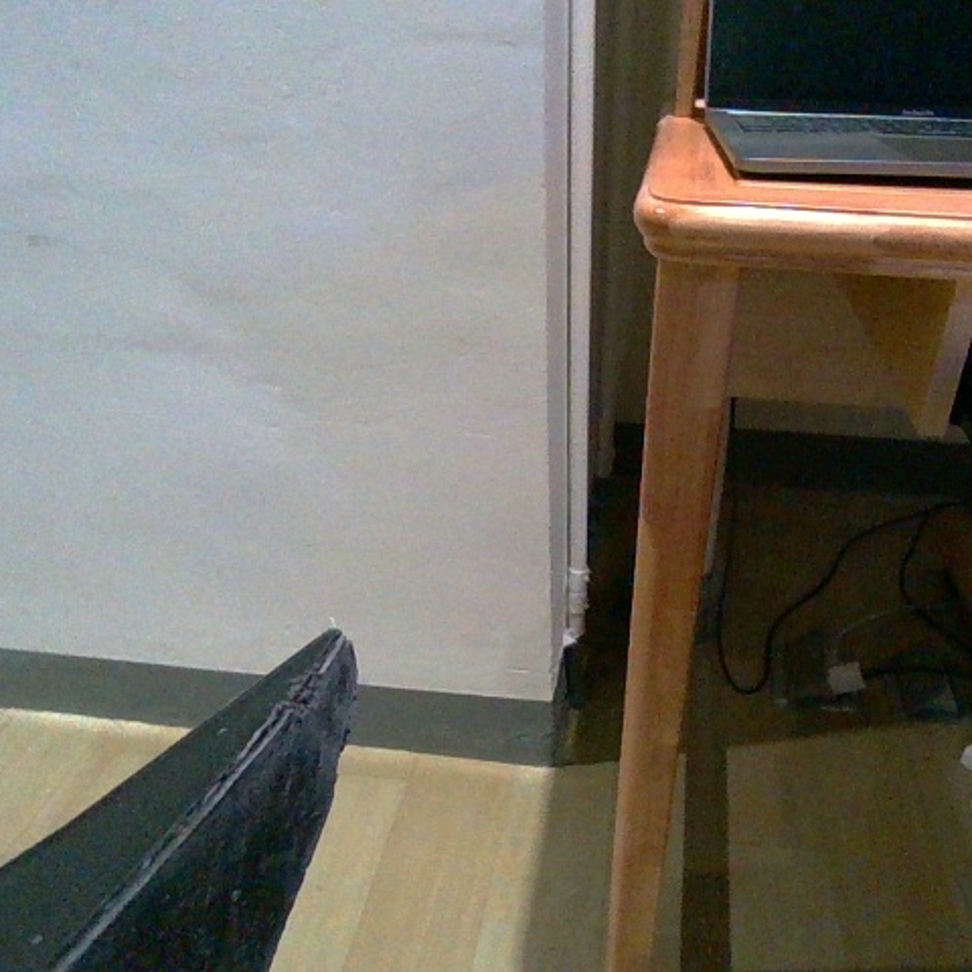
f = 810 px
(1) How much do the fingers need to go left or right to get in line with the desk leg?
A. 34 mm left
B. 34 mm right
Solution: B
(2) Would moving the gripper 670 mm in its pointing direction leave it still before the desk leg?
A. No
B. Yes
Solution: A
